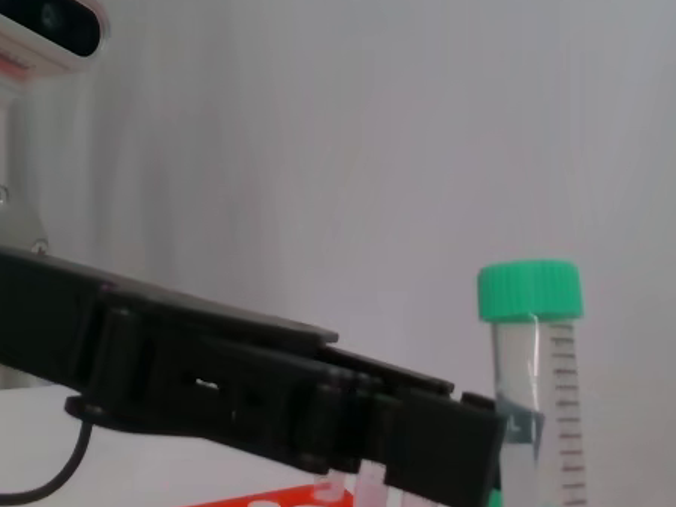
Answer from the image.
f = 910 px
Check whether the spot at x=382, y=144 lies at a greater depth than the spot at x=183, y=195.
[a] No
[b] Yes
[a] No
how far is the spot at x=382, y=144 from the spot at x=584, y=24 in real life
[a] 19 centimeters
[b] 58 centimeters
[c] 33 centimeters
[a] 19 centimeters
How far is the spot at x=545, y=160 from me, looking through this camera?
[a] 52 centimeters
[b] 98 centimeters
[a] 52 centimeters
